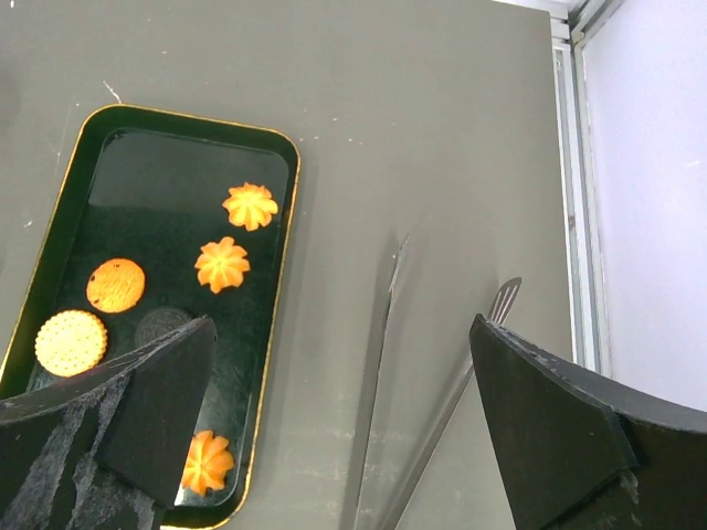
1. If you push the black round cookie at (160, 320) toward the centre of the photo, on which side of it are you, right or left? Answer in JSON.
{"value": "left"}
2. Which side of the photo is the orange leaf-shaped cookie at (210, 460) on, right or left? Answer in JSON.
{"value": "left"}
